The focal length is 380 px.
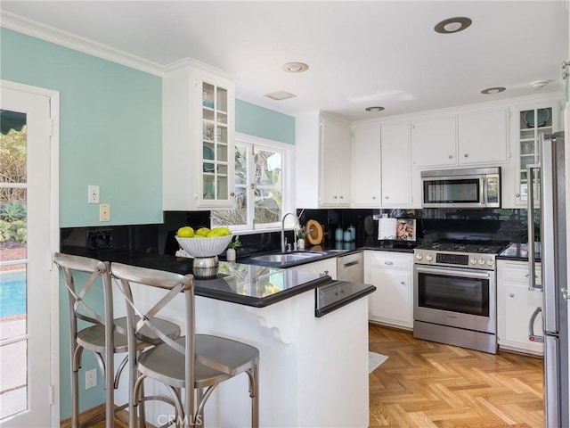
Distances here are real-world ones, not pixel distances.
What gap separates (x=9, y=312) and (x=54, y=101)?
1.21 m

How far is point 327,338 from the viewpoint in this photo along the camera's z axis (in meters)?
1.76

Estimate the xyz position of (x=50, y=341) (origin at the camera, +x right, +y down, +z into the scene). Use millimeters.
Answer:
(-1364, 738, 2189)

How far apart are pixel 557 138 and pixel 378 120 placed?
96.7 inches

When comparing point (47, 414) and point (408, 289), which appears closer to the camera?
point (47, 414)

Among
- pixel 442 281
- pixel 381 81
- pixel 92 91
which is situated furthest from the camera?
pixel 442 281

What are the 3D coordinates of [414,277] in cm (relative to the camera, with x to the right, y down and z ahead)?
(130, 64, 378)

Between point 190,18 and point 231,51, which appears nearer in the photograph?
point 190,18

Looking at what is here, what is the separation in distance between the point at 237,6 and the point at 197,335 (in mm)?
1597

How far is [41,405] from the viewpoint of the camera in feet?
7.05

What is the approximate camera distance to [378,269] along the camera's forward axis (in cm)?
405

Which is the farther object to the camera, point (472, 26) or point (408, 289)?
point (408, 289)

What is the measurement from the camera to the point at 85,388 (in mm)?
2357

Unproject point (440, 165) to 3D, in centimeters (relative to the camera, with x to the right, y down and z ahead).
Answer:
(162, -51, 393)

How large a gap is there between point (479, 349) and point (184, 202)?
290 centimetres

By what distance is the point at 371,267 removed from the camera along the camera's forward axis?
409 centimetres

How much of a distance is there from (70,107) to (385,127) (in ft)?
10.4

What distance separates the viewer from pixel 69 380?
2266 millimetres

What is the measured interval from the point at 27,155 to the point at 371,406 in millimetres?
2602

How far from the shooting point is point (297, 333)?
1582 millimetres

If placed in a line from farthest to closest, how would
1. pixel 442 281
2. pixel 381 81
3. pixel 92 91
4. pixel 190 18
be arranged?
pixel 442 281 > pixel 381 81 > pixel 92 91 > pixel 190 18

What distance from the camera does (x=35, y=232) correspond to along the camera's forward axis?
2113 millimetres

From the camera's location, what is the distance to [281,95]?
11.1ft
